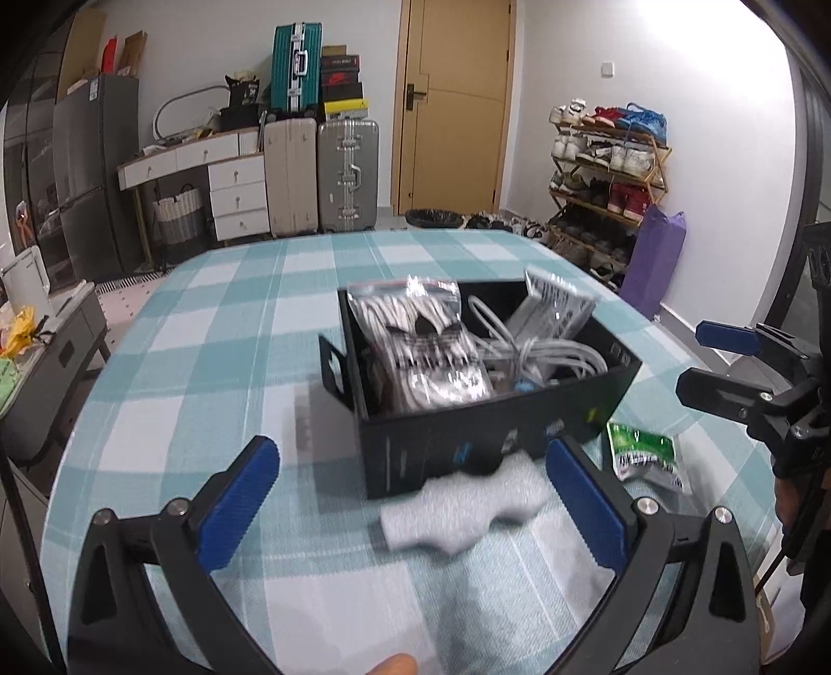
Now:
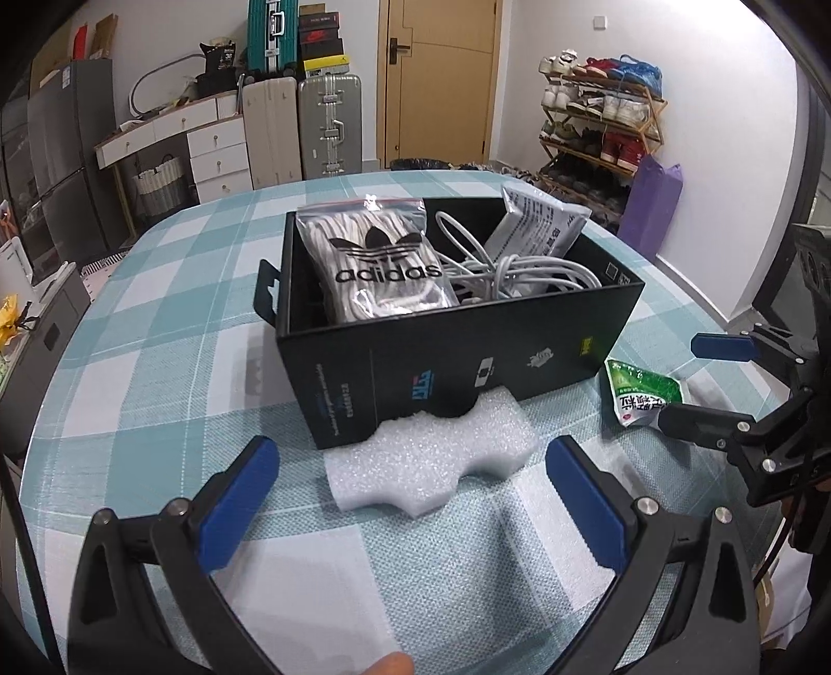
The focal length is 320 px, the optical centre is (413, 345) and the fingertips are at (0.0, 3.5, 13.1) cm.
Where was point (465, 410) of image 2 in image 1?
[493, 470]
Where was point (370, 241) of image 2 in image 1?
[418, 328]
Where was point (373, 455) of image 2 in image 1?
[421, 506]
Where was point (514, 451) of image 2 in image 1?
[532, 503]
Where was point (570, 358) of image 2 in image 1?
[577, 424]
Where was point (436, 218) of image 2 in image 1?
[468, 302]
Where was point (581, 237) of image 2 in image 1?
[591, 319]
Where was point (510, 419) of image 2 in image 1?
[529, 477]
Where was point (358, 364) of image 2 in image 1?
[418, 440]
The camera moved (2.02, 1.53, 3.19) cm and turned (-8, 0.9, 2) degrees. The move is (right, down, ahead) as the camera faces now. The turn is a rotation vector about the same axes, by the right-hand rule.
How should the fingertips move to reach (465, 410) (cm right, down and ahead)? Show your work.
Same point in image 1: (493, 470)
Lens distortion: too large to triangulate
Estimated depth ≈ 15.6 cm
Right of the camera = (x − centre x) × depth / focal length = (465 − 413) × 15.6 / 320 = 2.5 cm
Down from the camera = (y − centre y) × depth / focal length = (410 − 345) × 15.6 / 320 = 3.2 cm
From the fingertips = (right, down, depth) − fingertips = (2.5, 3.2, 15.6) − (0.0, 3.5, 13.1) = (2.5, -0.3, 2.5) cm
Would closing now pinch that exact spot? no
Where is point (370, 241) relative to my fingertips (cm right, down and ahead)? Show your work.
Same point in image 1: (418, 328)
Lens distortion: small
Without the rotation = (418, 328) rotated by (8, -0.9, -2) degrees = (412, 282)
Disparity in x = 412 − 370 = 42 px
Pixels from centre = 412 − 413 = -1 px
Depth = (focal length × move right − pixels from centre × move ahead) / disparity = (320 × 2.02 − (-1) × 3.19) / 42 = (646.4 − (-3.19)) / 42 = 649.59 / 42 = 15.5 cm
Right of the camera ≈ -2.2 cm
Down from the camera ≈ -5.3 cm
From the fingertips = (right, down, depth) − fingertips = (-2.2, -5.3, 15.5) − (0.0, 3.5, 13.1) = (-2.2, -8.8, 2.4) cm
Would closing now pinch that exact spot? no
